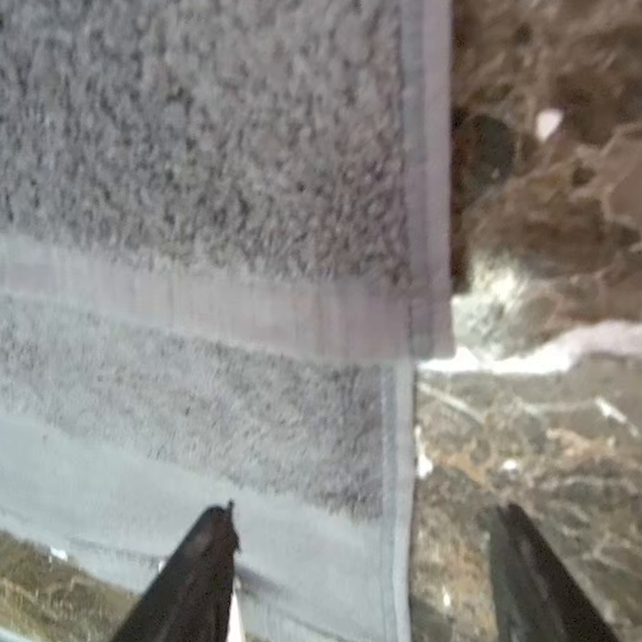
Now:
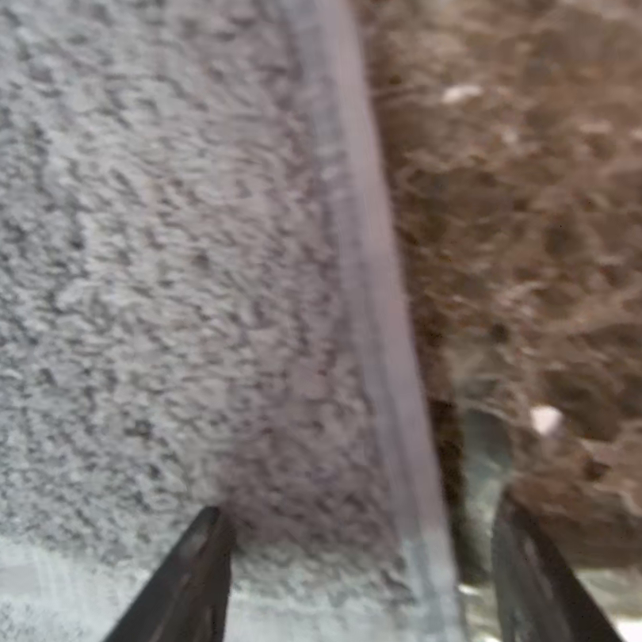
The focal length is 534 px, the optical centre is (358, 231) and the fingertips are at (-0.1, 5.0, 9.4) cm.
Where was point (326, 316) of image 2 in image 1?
out of view
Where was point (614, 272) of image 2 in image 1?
out of view
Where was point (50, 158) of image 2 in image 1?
out of view
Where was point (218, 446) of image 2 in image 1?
[256, 116]
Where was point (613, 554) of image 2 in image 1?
[582, 260]
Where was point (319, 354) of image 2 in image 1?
[367, 13]
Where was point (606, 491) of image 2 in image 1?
[588, 197]
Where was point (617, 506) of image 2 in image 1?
[594, 212]
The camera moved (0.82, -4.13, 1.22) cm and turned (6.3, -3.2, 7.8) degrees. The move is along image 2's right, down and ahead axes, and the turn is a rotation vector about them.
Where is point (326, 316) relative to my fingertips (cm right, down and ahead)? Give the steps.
Match in image 1: out of view, so can't triangulate
Depth by eye ≈ 8.9 cm
Right of the camera = (x − centre x) × depth / focal length = (326 − 358) × 8.9 / 534 = -0.5 cm
Down from the camera = (y − centre y) × depth / focal length = (316 − 231) × 8.9 / 534 = 1.4 cm
Offset = (right, down, depth) − fingertips = (-0.5, 1.4, 8.9) − (-0.1, 5.0, 9.4) = (-0.4, -3.6, -0.5) cm
Is that point where the fingertips would close? no
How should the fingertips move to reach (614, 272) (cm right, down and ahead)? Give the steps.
Match in image 1: out of view, so can't triangulate
Depth by eye ≈ 7.5 cm
Right of the camera = (x − centre x) × depth / focal length = (614 − 358) × 7.5 / 534 = 3.6 cm
Down from the camera = (y − centre y) × depth / focal length = (272 − 231) × 7.5 / 534 = 0.6 cm
Offset = (right, down, depth) − fingertips = (3.6, 0.6, 7.5) − (-0.1, 5.0, 9.4) = (3.7, -4.4, -1.9) cm
Is that point where the fingertips would close? no
